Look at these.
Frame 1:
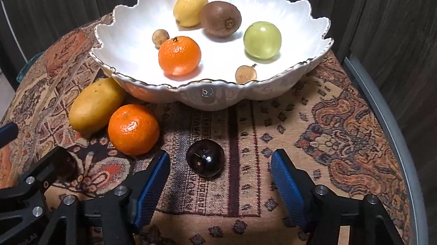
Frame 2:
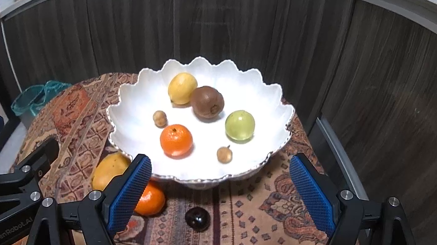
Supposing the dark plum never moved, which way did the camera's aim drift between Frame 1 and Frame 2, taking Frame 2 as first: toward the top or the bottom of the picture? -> the bottom
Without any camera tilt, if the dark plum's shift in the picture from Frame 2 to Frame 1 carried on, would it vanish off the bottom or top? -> top
